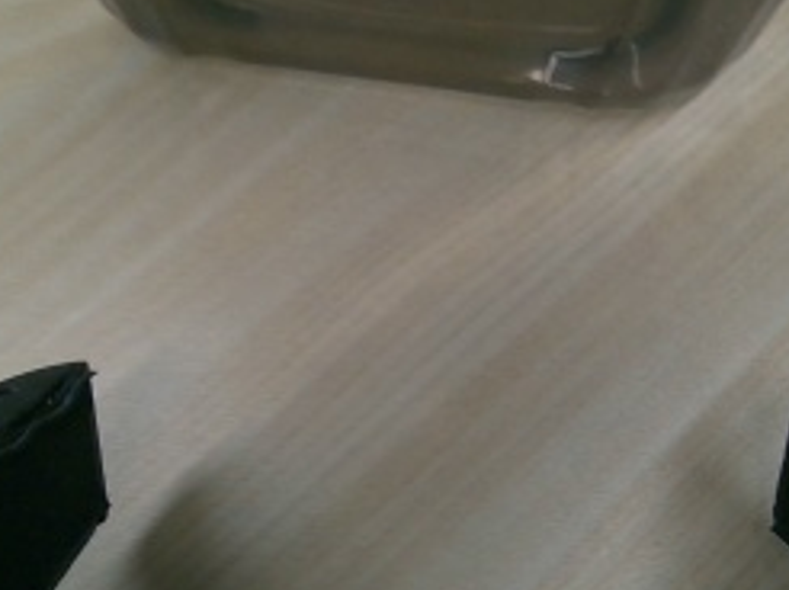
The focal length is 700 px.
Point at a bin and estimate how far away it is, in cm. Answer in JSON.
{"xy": [450, 24], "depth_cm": 14.1}
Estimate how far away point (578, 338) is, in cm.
11.6
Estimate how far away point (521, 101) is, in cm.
13.5
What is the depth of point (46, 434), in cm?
7.5
